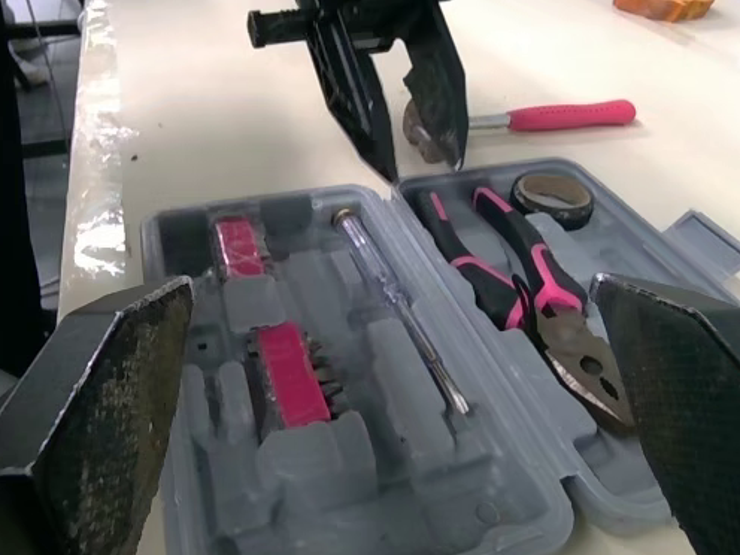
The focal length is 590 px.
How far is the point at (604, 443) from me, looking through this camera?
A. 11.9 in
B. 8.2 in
B

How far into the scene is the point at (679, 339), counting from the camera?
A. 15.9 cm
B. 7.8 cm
B

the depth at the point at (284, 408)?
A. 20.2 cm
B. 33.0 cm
A

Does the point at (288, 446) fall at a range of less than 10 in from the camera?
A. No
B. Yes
B

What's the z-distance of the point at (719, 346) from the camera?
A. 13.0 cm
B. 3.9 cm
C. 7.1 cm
C

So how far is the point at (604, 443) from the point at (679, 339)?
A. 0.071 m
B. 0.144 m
B

